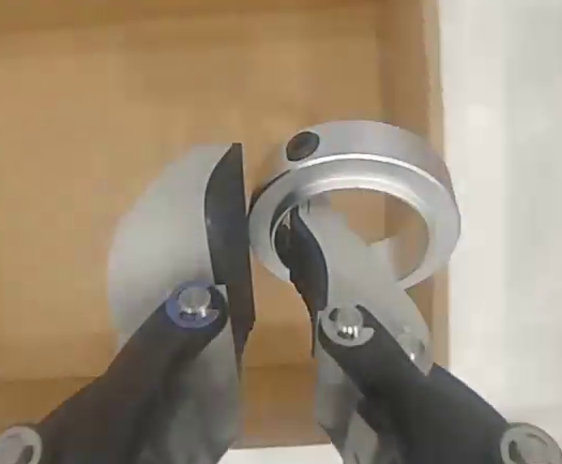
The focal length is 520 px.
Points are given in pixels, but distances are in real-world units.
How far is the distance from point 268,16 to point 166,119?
80mm

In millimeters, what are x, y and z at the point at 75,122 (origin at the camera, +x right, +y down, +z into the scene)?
(-116, -62, 284)

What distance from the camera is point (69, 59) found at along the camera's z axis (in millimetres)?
276

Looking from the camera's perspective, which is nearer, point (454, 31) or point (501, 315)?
point (454, 31)

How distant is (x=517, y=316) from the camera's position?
31.0 centimetres

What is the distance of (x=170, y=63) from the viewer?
0.908 ft

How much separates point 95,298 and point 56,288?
24mm

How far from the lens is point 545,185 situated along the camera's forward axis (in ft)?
0.958

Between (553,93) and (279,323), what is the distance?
0.203 meters

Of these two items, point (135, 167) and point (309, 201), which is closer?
point (309, 201)

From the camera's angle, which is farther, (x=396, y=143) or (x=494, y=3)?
(x=494, y=3)

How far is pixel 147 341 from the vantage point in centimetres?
9.2

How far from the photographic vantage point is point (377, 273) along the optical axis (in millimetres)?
114

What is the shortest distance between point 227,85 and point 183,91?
25 mm

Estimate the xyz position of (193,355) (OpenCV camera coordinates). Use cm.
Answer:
(-1.5, 2.1, 9.0)

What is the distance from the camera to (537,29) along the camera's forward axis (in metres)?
0.273

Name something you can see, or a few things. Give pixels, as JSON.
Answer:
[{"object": "silver metal ring", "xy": [368, 146]}]

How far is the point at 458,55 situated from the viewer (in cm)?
27.6
